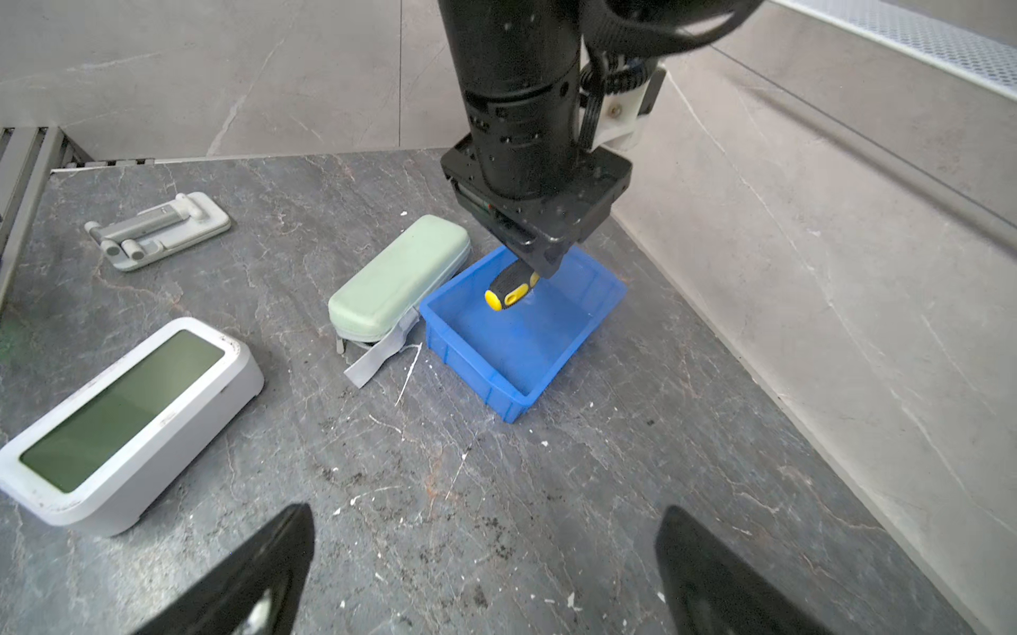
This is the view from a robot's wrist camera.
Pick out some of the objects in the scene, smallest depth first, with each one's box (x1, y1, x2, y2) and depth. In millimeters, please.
1. white digital clock: [0, 318, 264, 536], 224 mm
2. light green case: [328, 215, 470, 388], 338 mm
3. blue plastic bin: [421, 247, 627, 423], 376 mm

